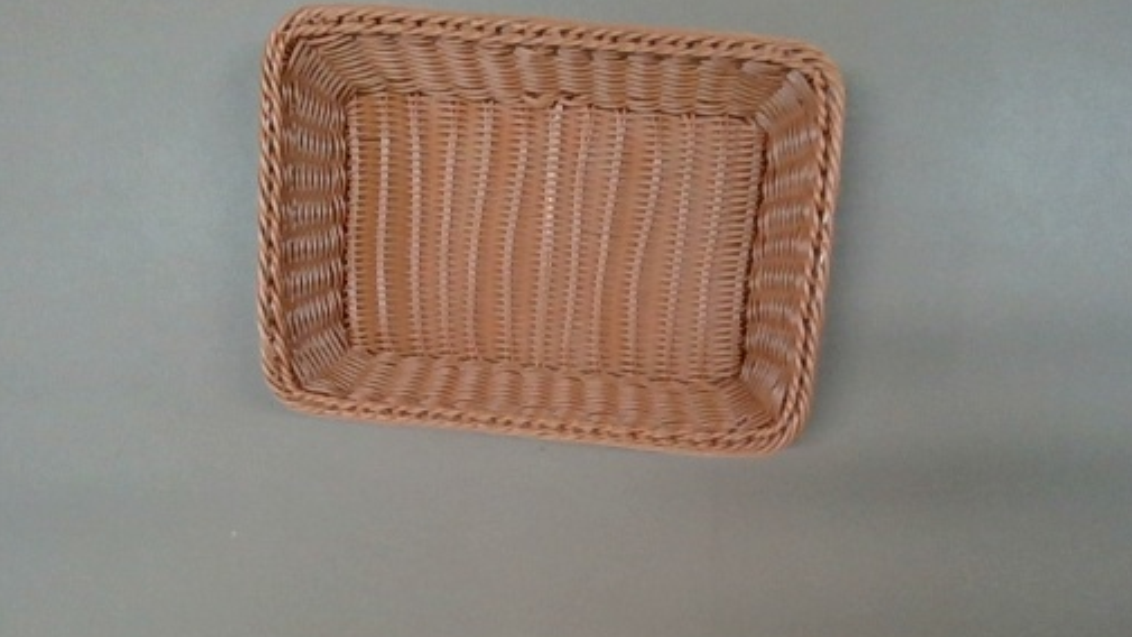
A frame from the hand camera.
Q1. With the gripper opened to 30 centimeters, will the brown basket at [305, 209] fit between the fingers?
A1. Yes.

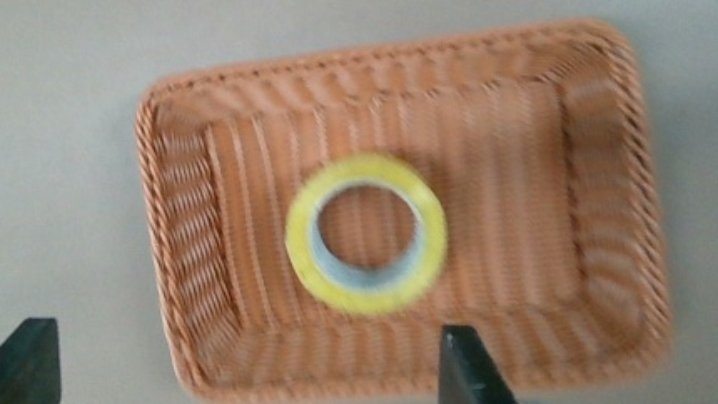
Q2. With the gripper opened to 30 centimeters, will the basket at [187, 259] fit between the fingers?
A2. Yes.

